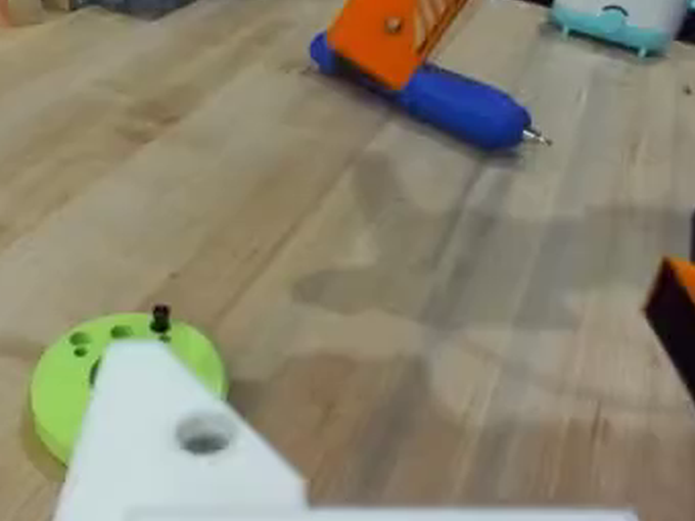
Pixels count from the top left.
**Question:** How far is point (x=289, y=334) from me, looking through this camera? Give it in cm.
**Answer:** About 40.3cm from the camera.

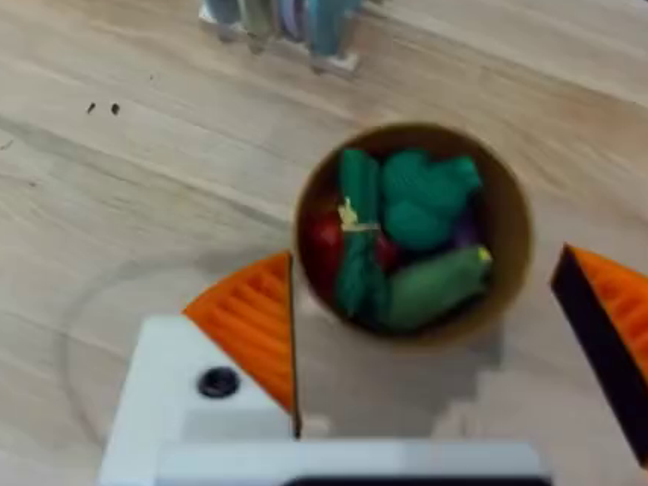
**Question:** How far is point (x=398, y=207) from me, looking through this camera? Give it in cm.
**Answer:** About 32.5cm from the camera.

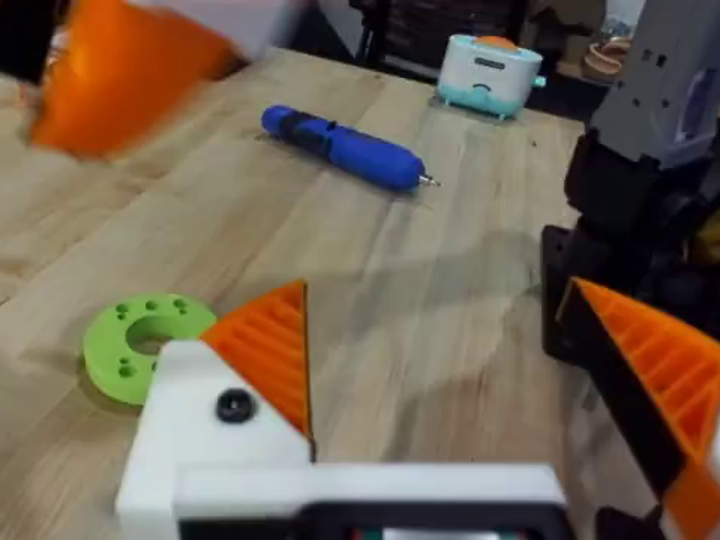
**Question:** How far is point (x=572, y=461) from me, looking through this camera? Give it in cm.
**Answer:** About 36.0cm from the camera.

